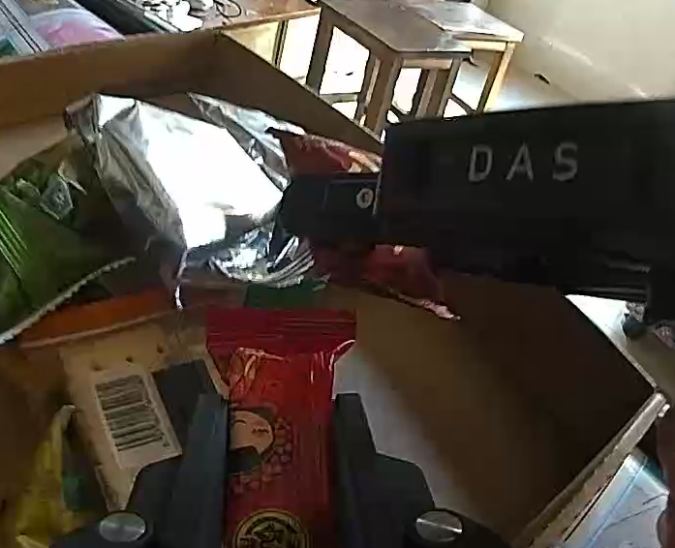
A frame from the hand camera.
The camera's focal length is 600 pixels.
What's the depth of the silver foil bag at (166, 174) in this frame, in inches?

6.5 inches

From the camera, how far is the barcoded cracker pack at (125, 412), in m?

0.138 meters

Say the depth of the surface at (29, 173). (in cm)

19.2 centimeters

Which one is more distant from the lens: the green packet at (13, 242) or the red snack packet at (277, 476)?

the green packet

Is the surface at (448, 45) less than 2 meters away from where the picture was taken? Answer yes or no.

yes

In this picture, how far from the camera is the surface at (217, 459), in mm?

96 millimeters

